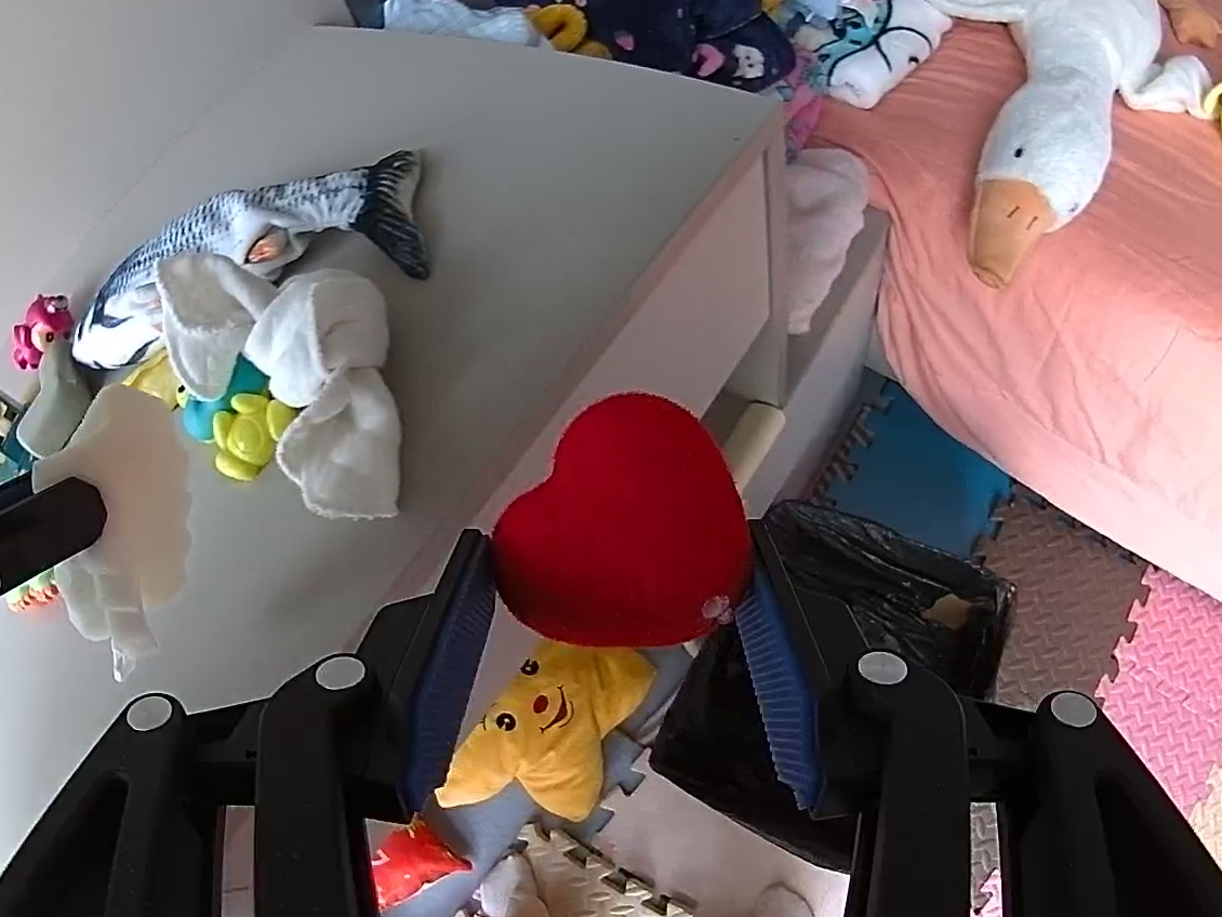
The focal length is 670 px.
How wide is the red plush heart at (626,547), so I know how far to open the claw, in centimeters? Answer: Just about 4.2 cm.
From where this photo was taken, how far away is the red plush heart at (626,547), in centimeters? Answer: The depth is 10.3 cm.
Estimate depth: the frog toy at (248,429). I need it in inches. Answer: 10.4 in or so.
